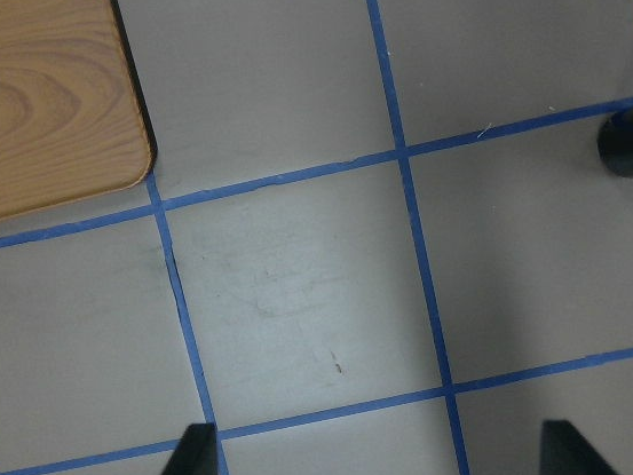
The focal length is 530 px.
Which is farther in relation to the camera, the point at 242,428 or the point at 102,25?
the point at 242,428

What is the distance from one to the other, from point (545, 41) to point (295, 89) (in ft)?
0.77

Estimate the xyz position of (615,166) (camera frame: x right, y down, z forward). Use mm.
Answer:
(271, -65, 471)

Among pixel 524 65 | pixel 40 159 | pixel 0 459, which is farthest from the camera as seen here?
pixel 0 459

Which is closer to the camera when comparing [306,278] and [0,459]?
[306,278]

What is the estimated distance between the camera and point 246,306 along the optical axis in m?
0.53

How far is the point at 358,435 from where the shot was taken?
1.752 feet

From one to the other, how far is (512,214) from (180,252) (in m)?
0.32

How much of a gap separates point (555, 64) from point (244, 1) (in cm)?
29.5

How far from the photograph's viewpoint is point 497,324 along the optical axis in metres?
0.51

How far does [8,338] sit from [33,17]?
31.4 centimetres

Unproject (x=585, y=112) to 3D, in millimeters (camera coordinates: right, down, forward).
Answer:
(252, -117, 488)

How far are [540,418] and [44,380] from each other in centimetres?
50.4

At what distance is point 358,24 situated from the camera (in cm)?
49.1

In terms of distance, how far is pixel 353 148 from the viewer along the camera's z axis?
0.50 m

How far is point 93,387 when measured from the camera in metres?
0.55

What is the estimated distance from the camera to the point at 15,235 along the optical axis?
532mm

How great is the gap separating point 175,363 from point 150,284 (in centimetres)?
8.4

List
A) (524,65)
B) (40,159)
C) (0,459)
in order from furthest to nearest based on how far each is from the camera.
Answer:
(0,459) → (40,159) → (524,65)

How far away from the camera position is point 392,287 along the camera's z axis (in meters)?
0.52

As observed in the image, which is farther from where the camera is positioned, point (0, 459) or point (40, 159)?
point (0, 459)

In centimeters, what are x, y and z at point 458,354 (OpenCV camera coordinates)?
(14.1, 11.6, 51.9)

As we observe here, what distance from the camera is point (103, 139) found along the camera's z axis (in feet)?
1.68
